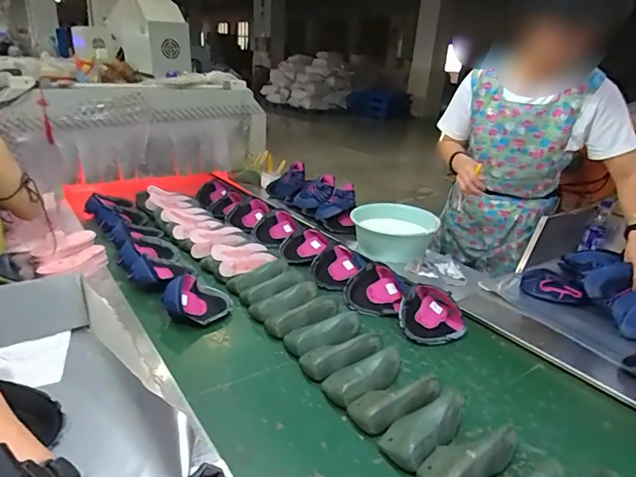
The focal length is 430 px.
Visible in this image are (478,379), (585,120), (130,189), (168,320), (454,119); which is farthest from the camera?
(130,189)

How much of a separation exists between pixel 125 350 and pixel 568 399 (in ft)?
3.18

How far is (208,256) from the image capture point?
145.2 cm

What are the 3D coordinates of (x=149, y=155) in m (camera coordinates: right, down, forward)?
(-0.853, -0.417, 2.169)

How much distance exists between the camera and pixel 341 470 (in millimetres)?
776

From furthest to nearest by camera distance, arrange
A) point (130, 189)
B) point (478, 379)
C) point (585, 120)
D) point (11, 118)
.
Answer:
point (130, 189) → point (11, 118) → point (585, 120) → point (478, 379)

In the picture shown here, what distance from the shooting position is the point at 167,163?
2.23 m

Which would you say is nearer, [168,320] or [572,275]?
[168,320]

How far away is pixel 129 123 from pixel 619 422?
2120 mm

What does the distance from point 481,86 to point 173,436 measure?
1.24m

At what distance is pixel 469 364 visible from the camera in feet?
3.52

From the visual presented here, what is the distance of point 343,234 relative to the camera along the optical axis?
1.75 m

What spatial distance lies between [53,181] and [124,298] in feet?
3.35

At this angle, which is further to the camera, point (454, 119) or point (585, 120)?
point (454, 119)

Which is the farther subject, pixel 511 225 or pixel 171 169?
pixel 171 169

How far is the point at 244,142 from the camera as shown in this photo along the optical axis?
244.7cm

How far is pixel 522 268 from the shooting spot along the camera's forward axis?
1.53 m

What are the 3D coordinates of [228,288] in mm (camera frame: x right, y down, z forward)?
(-277, 153, 1333)

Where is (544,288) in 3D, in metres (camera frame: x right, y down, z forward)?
(0.671, 0.148, 1.319)

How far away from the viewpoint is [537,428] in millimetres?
892

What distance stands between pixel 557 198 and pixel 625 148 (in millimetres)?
273

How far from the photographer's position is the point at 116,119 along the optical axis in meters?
2.02

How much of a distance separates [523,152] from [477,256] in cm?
42.1
